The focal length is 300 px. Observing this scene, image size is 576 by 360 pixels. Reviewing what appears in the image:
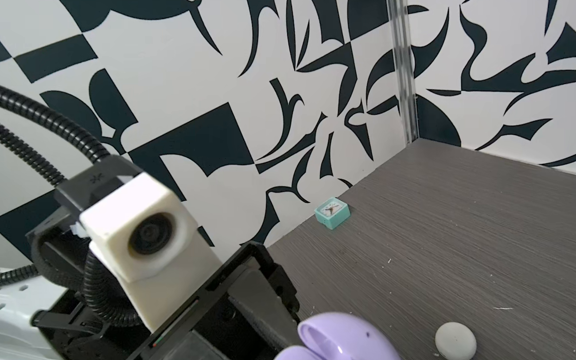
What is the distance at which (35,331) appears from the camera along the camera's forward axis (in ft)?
0.91

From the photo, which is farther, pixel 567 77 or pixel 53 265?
pixel 567 77

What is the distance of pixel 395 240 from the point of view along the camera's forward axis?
1.821ft

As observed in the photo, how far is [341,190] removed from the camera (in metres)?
0.84

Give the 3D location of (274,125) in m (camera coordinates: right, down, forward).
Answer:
(-0.027, -0.111, 0.702)

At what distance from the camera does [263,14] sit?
0.63 meters

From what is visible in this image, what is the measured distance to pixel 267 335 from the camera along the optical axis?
15.1 cm

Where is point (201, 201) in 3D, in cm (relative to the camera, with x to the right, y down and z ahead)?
(-18.2, 4.7, 66.4)

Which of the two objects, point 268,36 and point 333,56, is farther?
point 333,56

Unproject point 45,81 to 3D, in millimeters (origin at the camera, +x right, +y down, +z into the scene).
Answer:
(-359, -135, 504)

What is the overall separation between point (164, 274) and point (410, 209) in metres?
0.56

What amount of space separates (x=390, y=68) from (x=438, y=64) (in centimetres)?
12.5

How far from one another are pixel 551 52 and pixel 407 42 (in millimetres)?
331

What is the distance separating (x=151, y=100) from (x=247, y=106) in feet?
0.59

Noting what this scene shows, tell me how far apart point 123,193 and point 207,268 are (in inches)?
2.80

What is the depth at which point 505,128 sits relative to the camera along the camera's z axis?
646mm

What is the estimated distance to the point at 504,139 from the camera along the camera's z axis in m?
0.66

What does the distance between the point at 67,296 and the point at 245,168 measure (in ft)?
1.45

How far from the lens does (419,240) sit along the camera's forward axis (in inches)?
20.92

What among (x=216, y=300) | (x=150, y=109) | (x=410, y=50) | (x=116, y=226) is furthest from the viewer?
(x=410, y=50)

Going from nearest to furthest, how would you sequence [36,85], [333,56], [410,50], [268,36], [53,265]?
[53,265]
[36,85]
[268,36]
[333,56]
[410,50]

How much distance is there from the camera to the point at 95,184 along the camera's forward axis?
136mm

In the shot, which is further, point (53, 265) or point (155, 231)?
point (53, 265)
